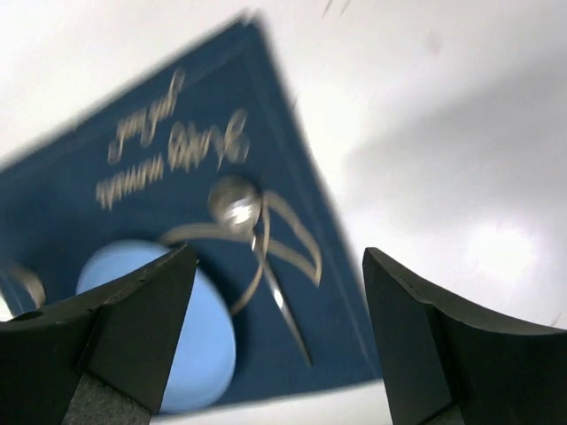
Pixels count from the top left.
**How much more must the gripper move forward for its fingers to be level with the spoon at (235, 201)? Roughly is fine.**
13 cm

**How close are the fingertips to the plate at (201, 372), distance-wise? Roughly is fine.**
32 cm

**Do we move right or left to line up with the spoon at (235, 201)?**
Left

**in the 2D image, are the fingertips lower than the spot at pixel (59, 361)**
No

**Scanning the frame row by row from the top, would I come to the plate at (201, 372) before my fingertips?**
No

